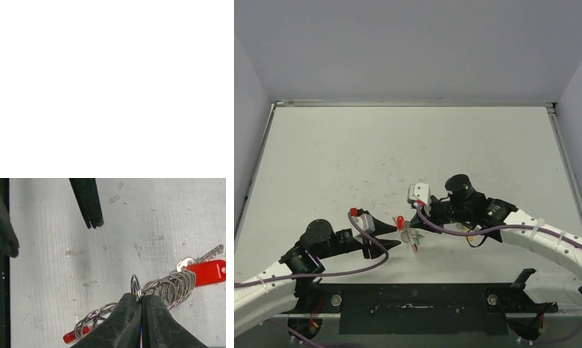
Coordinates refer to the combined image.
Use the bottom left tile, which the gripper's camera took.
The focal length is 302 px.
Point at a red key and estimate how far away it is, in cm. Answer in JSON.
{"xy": [208, 272], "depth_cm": 29.6}
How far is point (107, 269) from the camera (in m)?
0.296
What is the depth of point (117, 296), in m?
0.291
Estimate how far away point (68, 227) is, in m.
0.304
